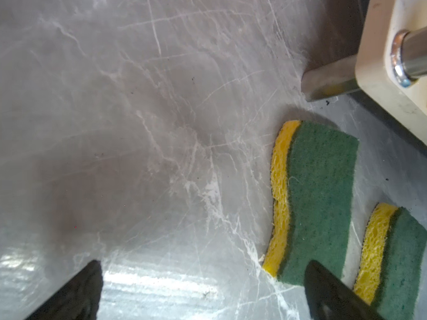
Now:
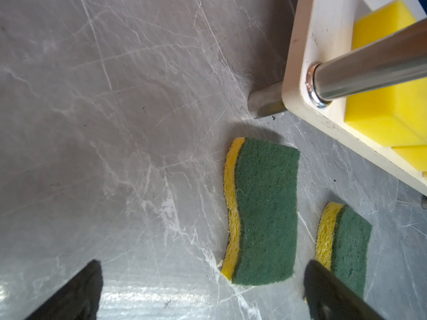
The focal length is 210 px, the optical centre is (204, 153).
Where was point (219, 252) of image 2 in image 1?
[261, 245]
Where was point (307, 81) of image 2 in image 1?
[393, 53]
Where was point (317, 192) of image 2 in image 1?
[367, 191]
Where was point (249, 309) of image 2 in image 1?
[288, 310]
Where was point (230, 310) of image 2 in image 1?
[268, 309]
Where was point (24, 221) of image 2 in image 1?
[67, 191]
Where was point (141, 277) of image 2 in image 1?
[180, 264]
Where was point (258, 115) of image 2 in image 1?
[311, 98]
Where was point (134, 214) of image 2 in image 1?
[177, 195]
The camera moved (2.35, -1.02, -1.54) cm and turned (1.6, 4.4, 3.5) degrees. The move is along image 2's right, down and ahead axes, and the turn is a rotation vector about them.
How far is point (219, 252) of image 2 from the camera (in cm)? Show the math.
Same point in image 1: (261, 245)
Lens distortion: small, but non-square pixels can throw off triangulation
Depth ≈ 18.3 cm
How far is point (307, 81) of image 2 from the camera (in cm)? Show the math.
Same point in image 1: (393, 53)
Lens distortion: small, but non-square pixels can throw off triangulation
Depth ≈ 14.3 cm
